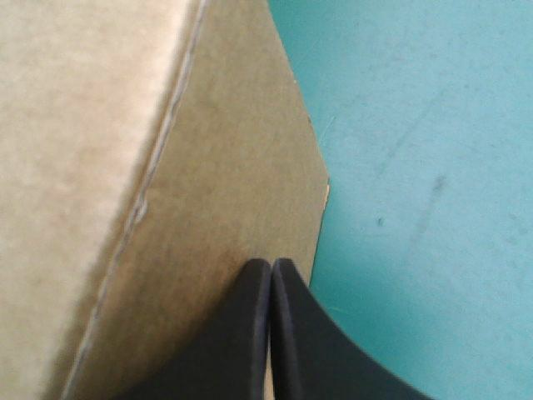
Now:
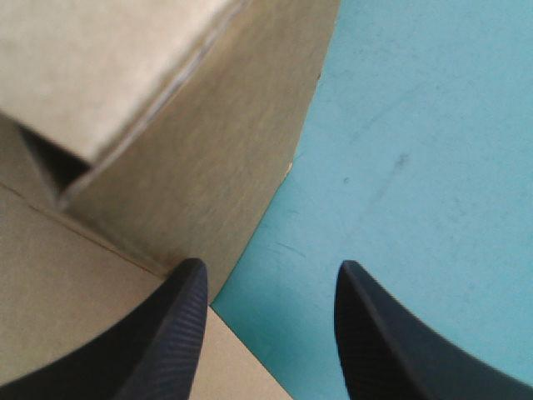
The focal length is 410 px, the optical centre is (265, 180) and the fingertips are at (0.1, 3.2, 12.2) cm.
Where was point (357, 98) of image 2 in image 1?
[376, 124]
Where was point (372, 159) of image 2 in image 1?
[406, 190]
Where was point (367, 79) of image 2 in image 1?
[383, 99]
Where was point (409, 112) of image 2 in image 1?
[438, 124]
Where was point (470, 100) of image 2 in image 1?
[508, 91]
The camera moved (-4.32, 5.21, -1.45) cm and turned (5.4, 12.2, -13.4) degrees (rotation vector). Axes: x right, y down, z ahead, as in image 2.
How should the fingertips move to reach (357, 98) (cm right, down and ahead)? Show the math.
Same point in image 1: (376, 124)
Lens distortion: small
With the camera's turn undone = (376, 124) rotated by (-5.4, -12.2, 13.4) degrees = (291, 180)
Parallax in y = 180 - 98 = 82 px
Pixels from centre = 180 - 180 = 0 px
Depth = (focal length * move down - pixels from centre * move ahead) / parallax = (410 * 5.21 - 0 * (-1.45)) / 82 = (2136.1 - 0) / 82 = 2136.1 / 82 = 26.0 cm
Right of the camera = (x - centre x) * depth / focal length = (357 - 265) * 26.0 / 410 = 5.8 cm
Down from the camera = (y - centre y) * depth / focal length = (98 - 180) * 26.0 / 410 = -5.2 cm
From the fingertips = (right, down, depth) - fingertips = (5.8, -5.2, 26.0) - (0.1, 3.2, 12.2) = (5.7, -8.4, 13.8) cm
Between the fingers? no
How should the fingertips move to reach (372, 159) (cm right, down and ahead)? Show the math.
Same point in image 1: (406, 190)
Lens distortion: small
With the camera's turn undone = (406, 190) rotated by (-5.4, -12.2, 13.4) degrees = (305, 249)
Parallax in y = 249 - 159 = 90 px
Pixels from centre = 249 - 180 = 69 px
Depth = (focal length * move down - pixels from centre * move ahead) / parallax = (410 * 5.21 - 69 * (-1.45)) / 90 = (2136.1 - (-100.05)) / 90 = 2236.15 / 90 = 24.8 cm
Right of the camera = (x - centre x) * depth / focal length = (372 - 265) * 24.8 / 410 = 6.5 cm
Down from the camera = (y - centre y) * depth / focal length = (159 - 180) * 24.8 / 410 = -1.3 cm
From the fingertips = (right, down, depth) - fingertips = (6.5, -1.3, 24.8) - (0.1, 3.2, 12.2) = (6.4, -4.5, 12.6) cm
Between the fingers? no
